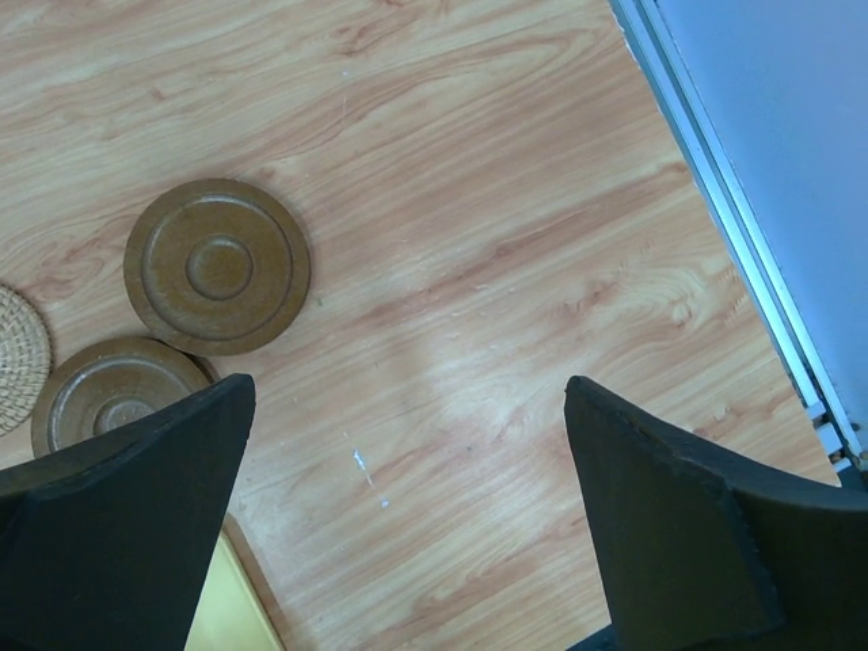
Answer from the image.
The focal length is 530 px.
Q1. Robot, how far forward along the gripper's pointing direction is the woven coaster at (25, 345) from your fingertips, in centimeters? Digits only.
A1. 11.2

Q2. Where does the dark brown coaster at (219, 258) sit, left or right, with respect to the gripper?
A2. left

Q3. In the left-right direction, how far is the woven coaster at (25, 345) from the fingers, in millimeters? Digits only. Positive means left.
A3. +239

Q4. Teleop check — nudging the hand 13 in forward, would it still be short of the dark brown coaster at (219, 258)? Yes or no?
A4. no

